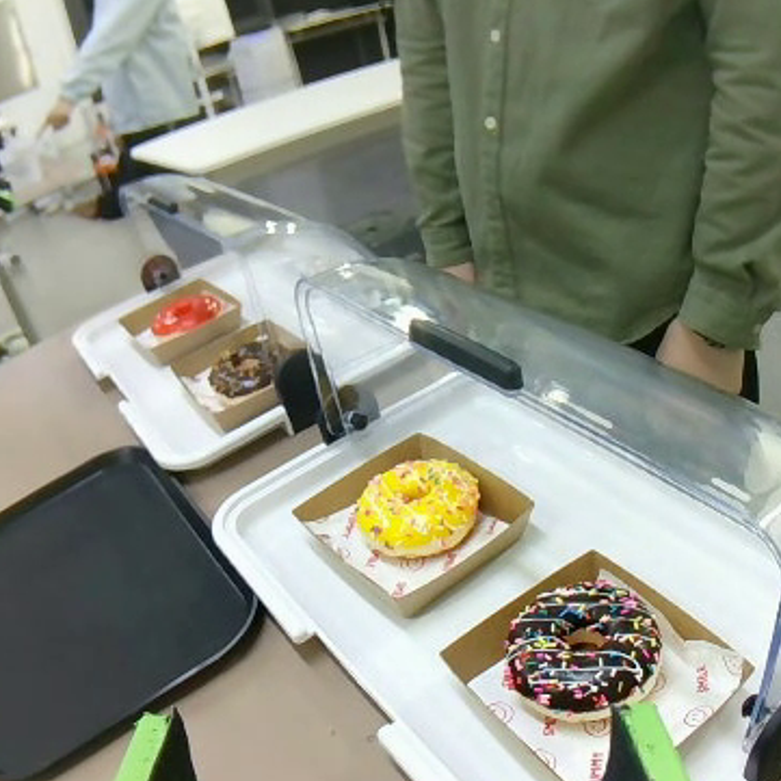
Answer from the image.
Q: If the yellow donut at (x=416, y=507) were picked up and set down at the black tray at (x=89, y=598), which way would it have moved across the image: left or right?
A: Left
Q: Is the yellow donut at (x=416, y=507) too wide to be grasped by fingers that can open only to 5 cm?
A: Yep
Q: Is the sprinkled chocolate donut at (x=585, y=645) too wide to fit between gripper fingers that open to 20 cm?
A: Nope
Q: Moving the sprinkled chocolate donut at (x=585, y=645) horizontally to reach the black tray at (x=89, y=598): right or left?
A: Left
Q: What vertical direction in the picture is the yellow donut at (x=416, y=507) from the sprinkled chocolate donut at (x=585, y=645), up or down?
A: Up
